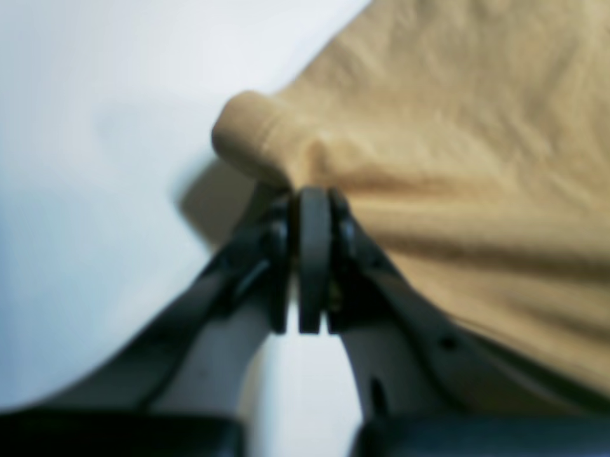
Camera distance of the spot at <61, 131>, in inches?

I'd say 5.7 in.

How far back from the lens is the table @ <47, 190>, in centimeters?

Close to 14.3 cm.

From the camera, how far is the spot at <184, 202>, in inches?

Looks like 5.9 in.

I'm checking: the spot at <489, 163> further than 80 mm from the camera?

Yes.

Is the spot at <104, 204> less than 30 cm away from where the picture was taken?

Yes.

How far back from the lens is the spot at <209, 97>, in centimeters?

About 15.5 cm from the camera.

